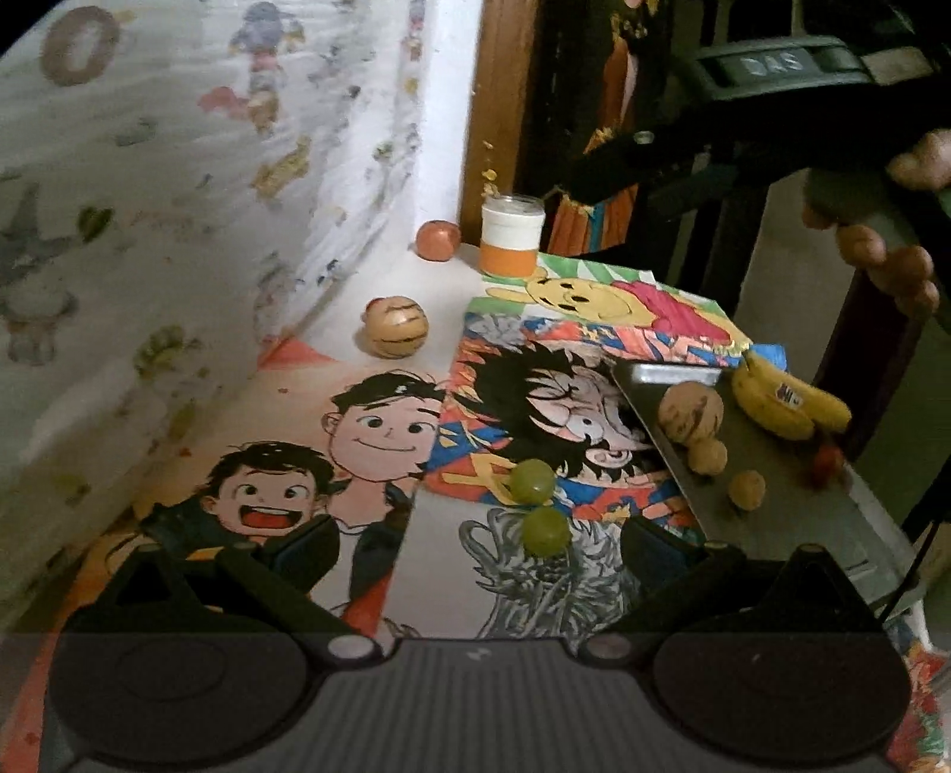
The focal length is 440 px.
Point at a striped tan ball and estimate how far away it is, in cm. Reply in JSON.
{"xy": [395, 326], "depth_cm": 34.9}
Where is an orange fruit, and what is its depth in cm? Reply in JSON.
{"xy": [438, 240], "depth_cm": 59.4}
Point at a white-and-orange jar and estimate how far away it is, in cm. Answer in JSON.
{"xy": [512, 243], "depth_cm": 55.6}
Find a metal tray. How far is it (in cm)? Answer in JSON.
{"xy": [790, 511], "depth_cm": 26.3}
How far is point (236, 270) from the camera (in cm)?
21.9
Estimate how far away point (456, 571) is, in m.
0.21
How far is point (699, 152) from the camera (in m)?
0.12
